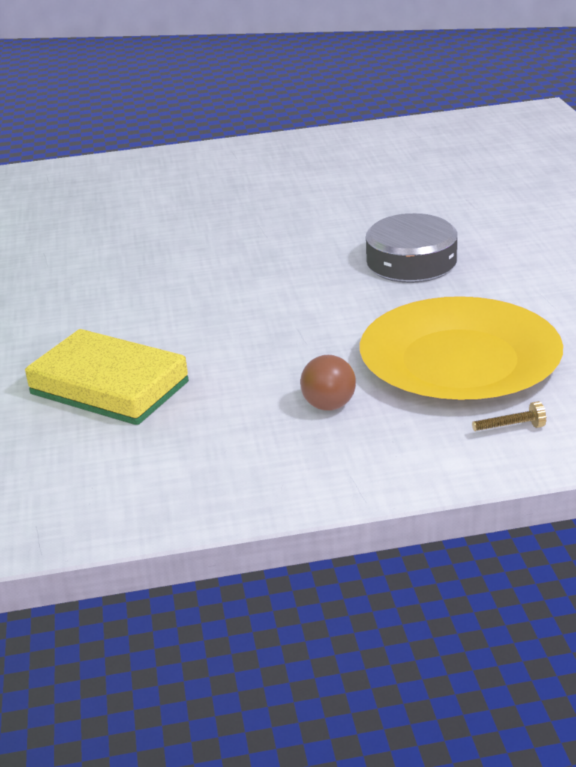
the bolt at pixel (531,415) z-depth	823 mm
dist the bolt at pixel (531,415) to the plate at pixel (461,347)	119 mm
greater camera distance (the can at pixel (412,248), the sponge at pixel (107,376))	the can
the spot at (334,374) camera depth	839 mm
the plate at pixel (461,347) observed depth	923 mm
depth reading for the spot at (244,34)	4056 mm
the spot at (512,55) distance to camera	3650 mm
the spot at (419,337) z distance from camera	941 mm
